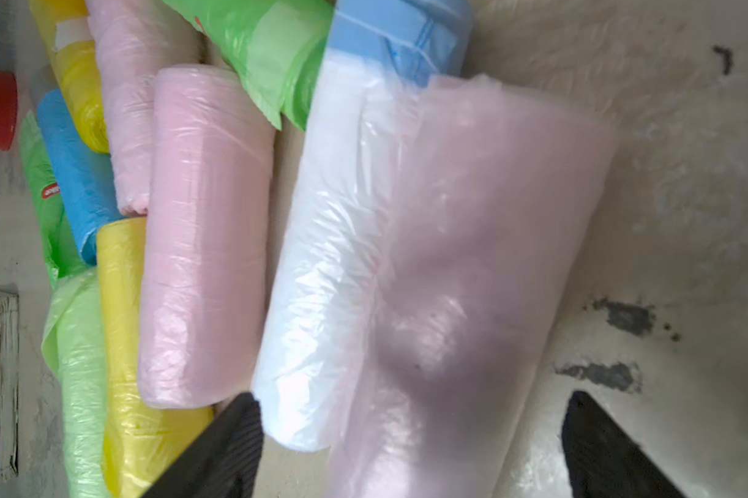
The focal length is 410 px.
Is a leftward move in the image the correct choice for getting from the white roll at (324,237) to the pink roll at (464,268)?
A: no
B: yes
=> A
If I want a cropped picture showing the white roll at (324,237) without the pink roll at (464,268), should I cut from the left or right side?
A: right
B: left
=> A
